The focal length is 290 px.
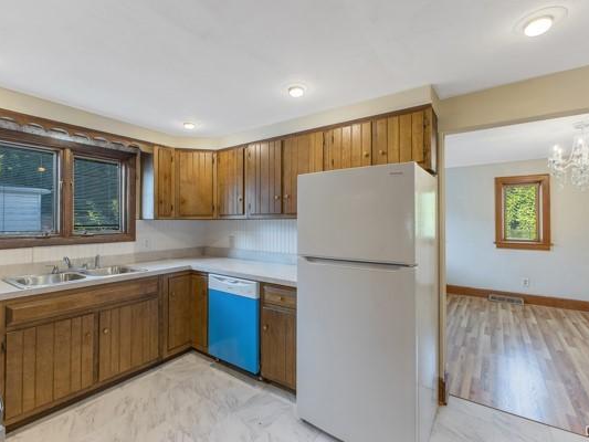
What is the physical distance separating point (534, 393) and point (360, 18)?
303cm

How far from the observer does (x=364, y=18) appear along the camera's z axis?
1.40 m

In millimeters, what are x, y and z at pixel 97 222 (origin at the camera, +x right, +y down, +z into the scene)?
(-1966, 16, 2935)

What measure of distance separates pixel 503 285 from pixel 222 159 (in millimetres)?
4931

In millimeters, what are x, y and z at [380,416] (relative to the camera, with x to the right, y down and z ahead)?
(490, 1110, 1677)

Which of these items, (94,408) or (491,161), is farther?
(491,161)

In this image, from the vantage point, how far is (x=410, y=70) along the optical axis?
1867 millimetres

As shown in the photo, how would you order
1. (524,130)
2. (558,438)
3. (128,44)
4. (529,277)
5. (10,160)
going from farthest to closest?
1. (529,277)
2. (524,130)
3. (10,160)
4. (558,438)
5. (128,44)

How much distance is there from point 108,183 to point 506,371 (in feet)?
14.0

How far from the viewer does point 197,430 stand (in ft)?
6.47

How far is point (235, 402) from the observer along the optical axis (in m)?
2.27

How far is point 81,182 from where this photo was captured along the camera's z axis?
2.82m

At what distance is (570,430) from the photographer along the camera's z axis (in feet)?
6.49

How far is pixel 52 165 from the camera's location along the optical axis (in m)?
2.63

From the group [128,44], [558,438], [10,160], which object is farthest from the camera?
[10,160]

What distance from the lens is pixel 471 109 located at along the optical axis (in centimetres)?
218

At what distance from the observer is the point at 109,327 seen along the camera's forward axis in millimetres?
2385

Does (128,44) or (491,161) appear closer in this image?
(128,44)

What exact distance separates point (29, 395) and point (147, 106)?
226cm

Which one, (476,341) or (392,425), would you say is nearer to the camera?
(392,425)

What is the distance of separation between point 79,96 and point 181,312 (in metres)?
2.07

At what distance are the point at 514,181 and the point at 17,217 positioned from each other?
21.0 feet

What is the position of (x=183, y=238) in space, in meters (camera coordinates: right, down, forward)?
(-1.37, 0.21, 3.63)
